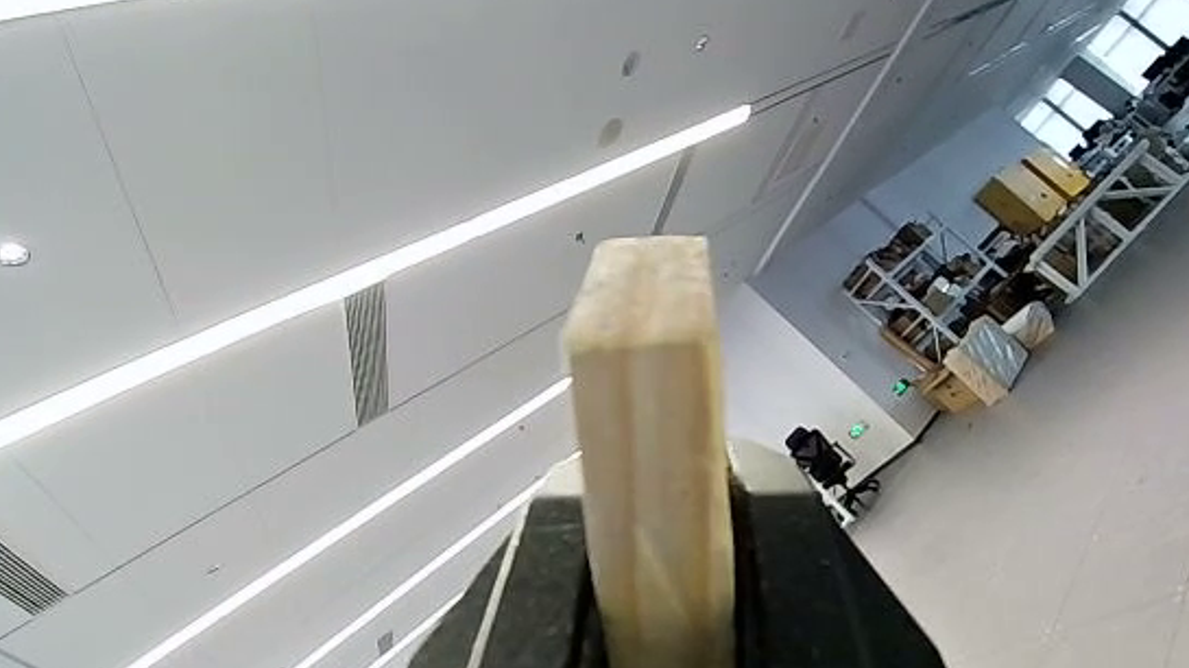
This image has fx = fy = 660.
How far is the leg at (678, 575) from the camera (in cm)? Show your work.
True span ~ 1.4 cm
Endpoints: (594, 583), (733, 570)
Span in pixels = sqrt((733 - 594)**2 + (583 - 570)**2) = 140 px
Depth = focal length * true span / span in pixels = 660 * 1.4 / 140 = 6.6 cm
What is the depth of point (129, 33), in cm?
141.8
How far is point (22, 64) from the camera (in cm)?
131.7
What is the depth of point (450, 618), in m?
0.066
